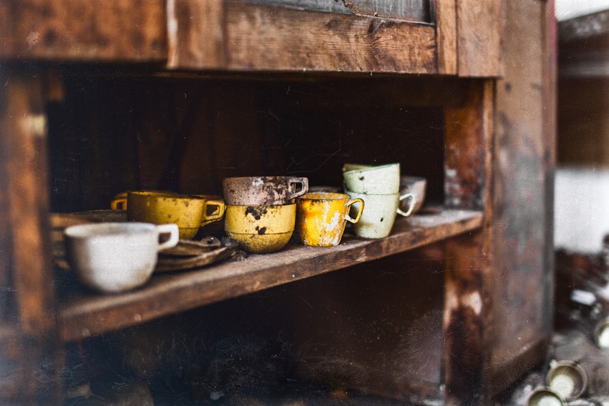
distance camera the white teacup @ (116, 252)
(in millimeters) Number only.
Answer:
872
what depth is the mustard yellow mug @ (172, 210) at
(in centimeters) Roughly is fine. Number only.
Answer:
101
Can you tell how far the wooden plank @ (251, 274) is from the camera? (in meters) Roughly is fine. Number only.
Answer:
0.98
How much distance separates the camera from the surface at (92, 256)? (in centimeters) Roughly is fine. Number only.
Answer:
87
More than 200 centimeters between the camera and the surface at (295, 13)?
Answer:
No.
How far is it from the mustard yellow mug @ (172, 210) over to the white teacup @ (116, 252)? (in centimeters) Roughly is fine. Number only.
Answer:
15
